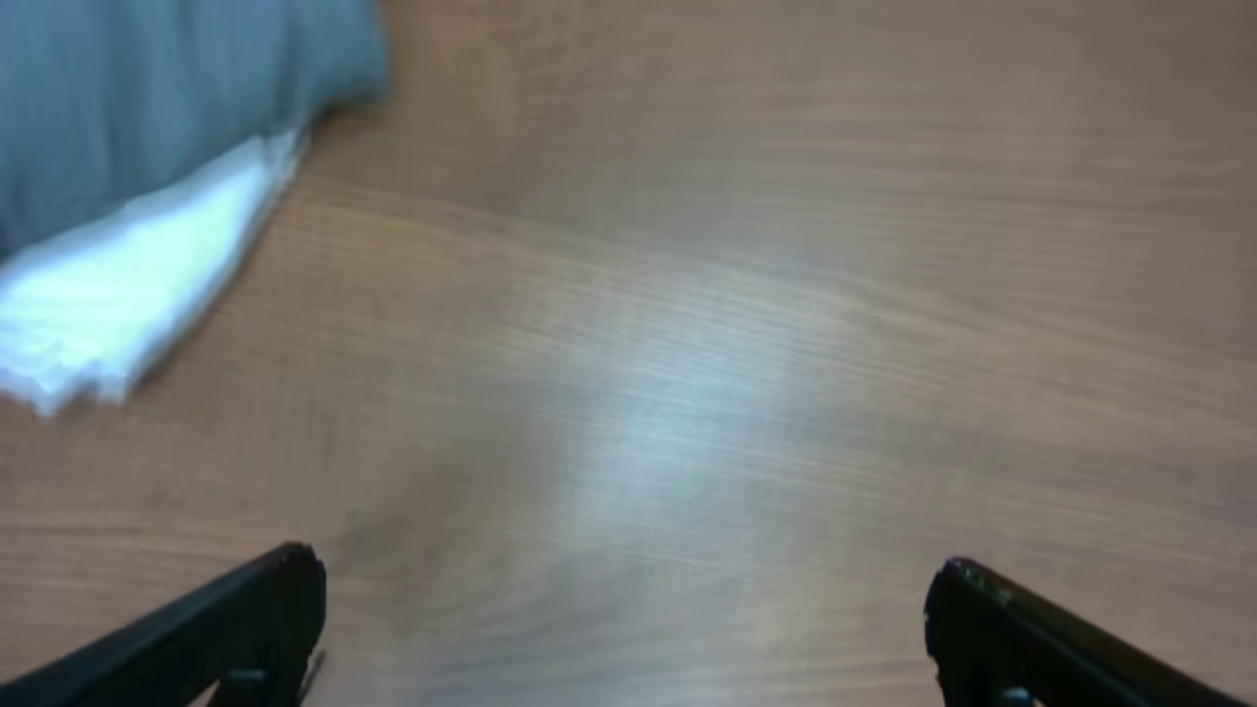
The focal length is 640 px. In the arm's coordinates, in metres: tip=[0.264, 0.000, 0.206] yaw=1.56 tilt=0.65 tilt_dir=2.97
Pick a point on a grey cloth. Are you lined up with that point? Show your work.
Grey cloth: pixel (146, 81)
Going straight down, the gripper lands at: (573, 507)
Error right in the image ≈ -0.174 m
Error up in the image ≈ 0.165 m
Image right, in the arm's axes = (cos(yaw), sin(yaw)) = (cos(1.56), sin(1.56)) = (0.011, 1.000)
Image up, in the arm's axes = (-sin(yaw), cos(yaw)) = (-1.000, 0.011)
Move = error right · image right + error up · image up = -0.174 · (0.011, 1.000) + 0.165 · (-1.000, 0.011) = (-0.167, -0.172) m
New position = tip + move = (0.264, 0.000) + (-0.167, -0.172) = (0.097, -0.172) m
Distance to move = √((-0.167)² + (-0.172)²) = 0.240 m
Lined up (within 0.02 m)? 0.240 ≥ 0.02, so no
